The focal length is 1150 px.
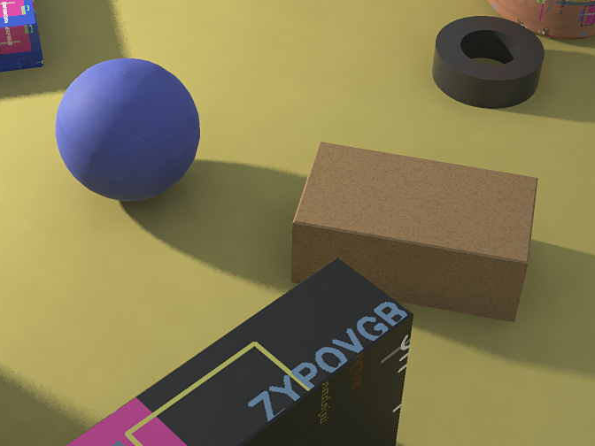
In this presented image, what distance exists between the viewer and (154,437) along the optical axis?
351mm

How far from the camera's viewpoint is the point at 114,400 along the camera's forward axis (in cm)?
47.2

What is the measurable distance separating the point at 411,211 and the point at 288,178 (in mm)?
91

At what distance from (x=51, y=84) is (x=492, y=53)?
24.2cm

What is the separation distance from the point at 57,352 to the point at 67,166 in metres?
0.092

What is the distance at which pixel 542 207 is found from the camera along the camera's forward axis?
1.836ft

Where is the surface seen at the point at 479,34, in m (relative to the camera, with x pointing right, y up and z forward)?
(0.101, 0.104, 0.635)

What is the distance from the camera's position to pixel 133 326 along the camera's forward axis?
19.72 inches

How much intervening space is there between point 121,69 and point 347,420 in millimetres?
208

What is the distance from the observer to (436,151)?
0.588 meters

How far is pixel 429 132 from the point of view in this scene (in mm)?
598

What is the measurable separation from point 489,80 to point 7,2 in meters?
0.261

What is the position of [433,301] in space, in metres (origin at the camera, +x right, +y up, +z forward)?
(0.060, -0.035, 0.508)

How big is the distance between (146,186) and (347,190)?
0.304 feet

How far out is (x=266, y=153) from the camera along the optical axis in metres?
0.584

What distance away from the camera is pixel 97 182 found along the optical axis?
0.524 meters

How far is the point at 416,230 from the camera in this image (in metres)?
0.491

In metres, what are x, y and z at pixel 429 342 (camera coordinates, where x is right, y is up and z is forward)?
(0.057, -0.052, 0.497)
